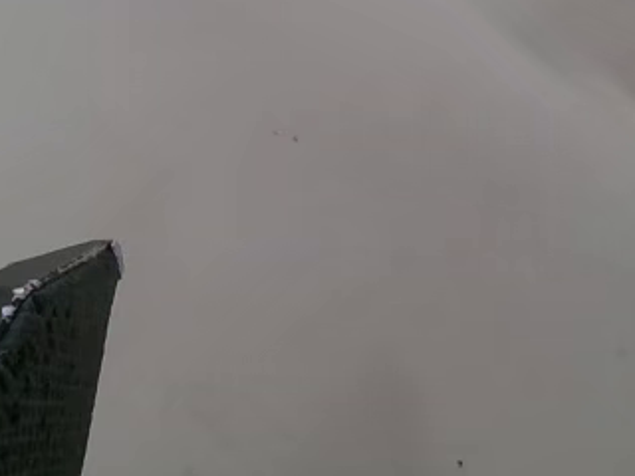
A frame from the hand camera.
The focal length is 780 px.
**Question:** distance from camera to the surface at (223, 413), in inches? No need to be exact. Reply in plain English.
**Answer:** The distance between the lens and the surface at (223, 413) is 5 inches.

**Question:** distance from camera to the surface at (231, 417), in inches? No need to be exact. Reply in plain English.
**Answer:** The distance between the lens and the surface at (231, 417) is 5 inches.

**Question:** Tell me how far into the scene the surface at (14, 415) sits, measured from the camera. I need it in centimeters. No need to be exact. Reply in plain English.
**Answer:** The range from the camera to the surface at (14, 415) is 7 centimeters.

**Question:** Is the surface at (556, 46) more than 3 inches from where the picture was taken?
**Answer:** yes

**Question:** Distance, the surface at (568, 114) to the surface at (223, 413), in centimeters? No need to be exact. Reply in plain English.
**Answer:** Between the surface at (568, 114) and the surface at (223, 413), the distance is 10 centimeters.

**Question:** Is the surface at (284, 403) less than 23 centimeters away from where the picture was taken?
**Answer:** yes

